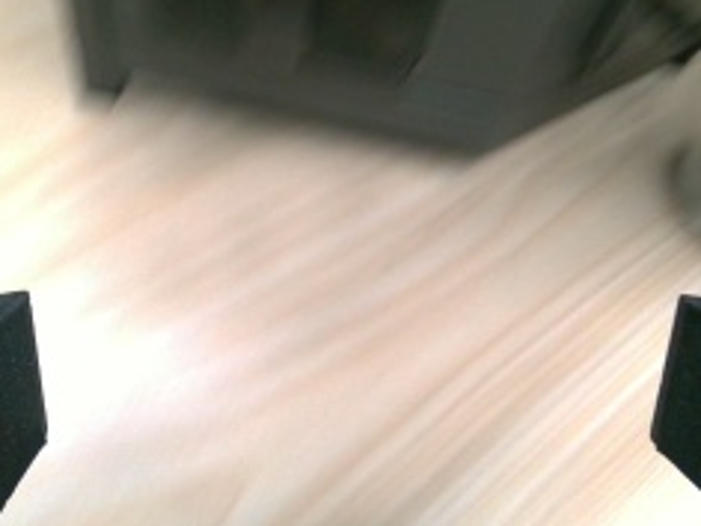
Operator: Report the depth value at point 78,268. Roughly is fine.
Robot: Looks like 217 mm.
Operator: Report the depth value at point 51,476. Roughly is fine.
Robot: Looks like 177 mm.
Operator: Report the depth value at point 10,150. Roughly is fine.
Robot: Looks like 241 mm.
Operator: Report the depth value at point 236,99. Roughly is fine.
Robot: Looks like 280 mm.
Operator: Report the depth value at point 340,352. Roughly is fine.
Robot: Looks like 218 mm.
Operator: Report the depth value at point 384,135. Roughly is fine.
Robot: Looks like 286 mm.
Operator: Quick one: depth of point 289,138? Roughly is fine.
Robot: It's 274 mm away.
